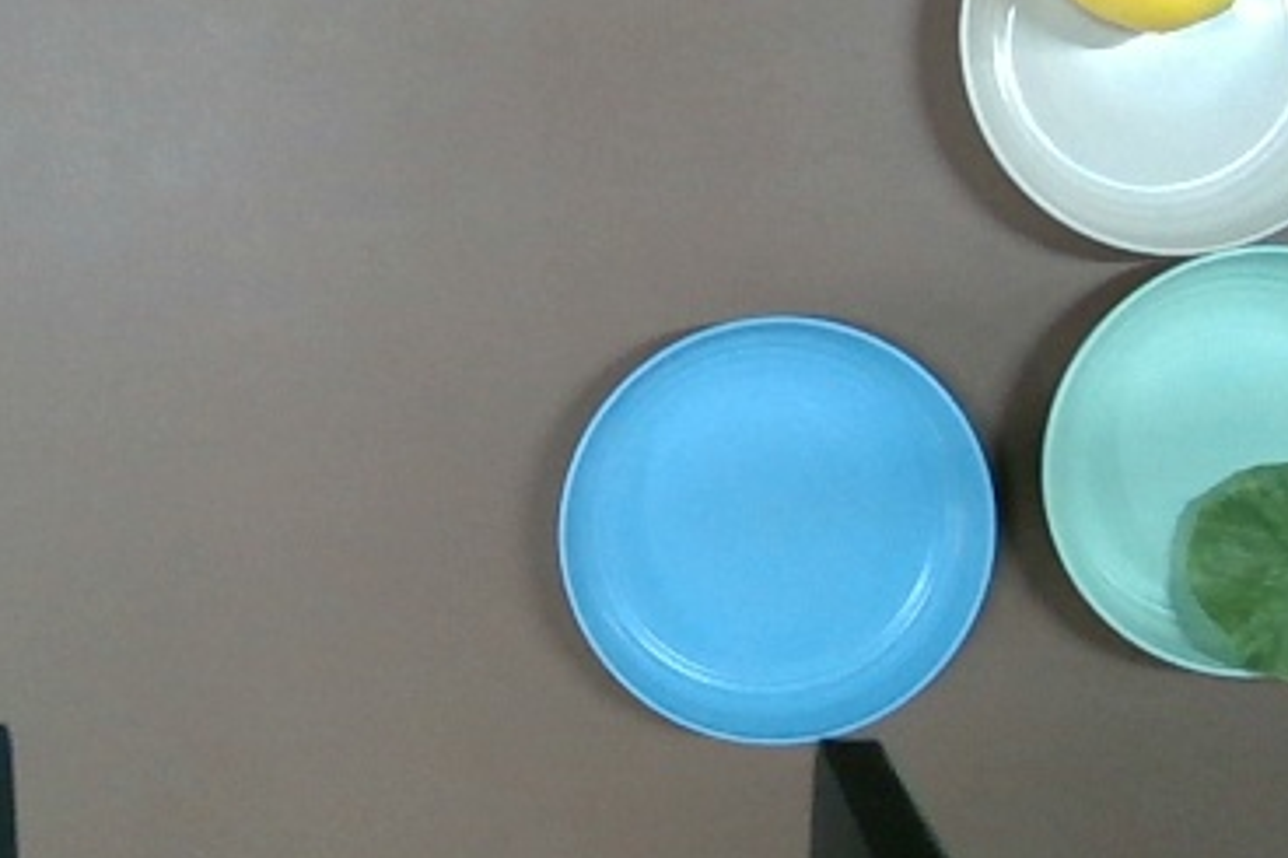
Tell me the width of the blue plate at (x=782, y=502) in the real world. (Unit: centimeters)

19.7

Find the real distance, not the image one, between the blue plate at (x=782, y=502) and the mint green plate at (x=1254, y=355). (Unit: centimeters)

22.7

